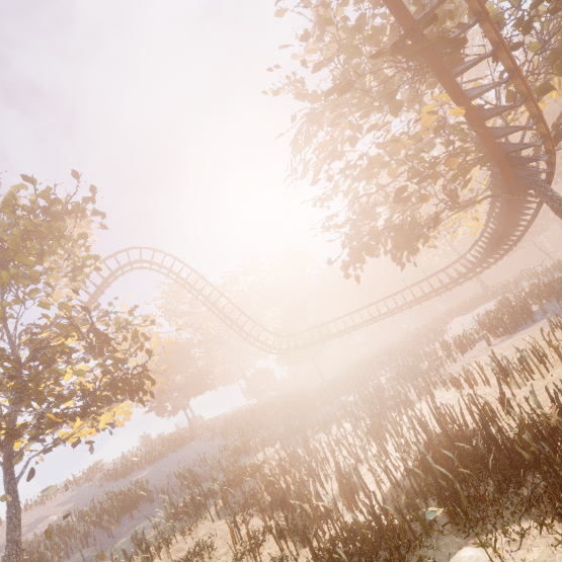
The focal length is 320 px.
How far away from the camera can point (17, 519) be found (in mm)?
11425

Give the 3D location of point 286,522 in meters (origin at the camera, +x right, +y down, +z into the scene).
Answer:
(0.17, 7.30, 9.53)

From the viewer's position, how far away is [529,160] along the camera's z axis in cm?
1142

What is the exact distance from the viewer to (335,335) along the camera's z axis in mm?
32535

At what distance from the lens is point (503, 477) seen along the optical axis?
6.96 m

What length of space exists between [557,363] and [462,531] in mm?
8585

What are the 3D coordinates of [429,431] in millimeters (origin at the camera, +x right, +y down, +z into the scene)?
(5132, 5213, 10806)

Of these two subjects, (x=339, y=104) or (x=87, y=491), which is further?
(x=87, y=491)

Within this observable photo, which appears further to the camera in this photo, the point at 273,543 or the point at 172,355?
the point at 172,355

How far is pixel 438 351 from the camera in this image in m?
24.6

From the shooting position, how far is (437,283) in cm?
7163

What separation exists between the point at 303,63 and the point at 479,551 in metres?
13.4

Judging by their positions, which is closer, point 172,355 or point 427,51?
point 427,51

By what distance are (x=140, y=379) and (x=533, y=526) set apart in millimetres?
11794

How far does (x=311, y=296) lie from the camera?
69.0 m

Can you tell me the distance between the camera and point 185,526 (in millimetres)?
14257

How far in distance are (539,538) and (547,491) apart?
1122 mm

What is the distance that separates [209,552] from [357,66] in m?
17.3

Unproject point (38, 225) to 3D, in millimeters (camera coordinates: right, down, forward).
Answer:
(-9825, -2223, 13599)

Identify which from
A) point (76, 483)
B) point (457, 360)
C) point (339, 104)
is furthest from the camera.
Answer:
point (76, 483)

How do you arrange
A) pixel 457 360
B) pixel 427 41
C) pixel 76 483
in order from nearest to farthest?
pixel 427 41, pixel 457 360, pixel 76 483

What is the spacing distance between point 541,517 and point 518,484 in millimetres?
954

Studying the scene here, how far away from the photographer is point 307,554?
7.97 metres
